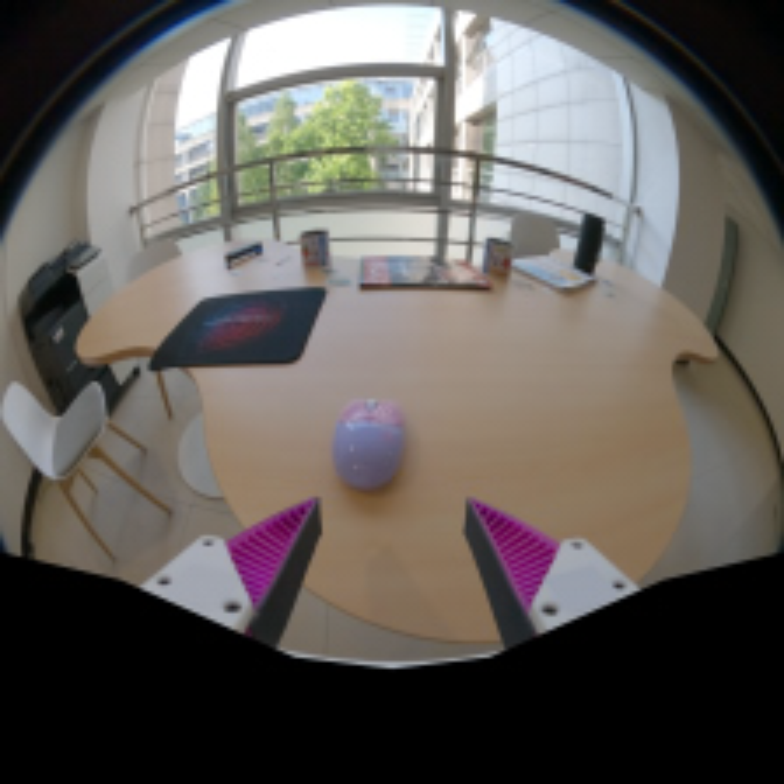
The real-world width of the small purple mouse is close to 0.057 metres.
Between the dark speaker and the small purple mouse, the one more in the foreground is the small purple mouse.
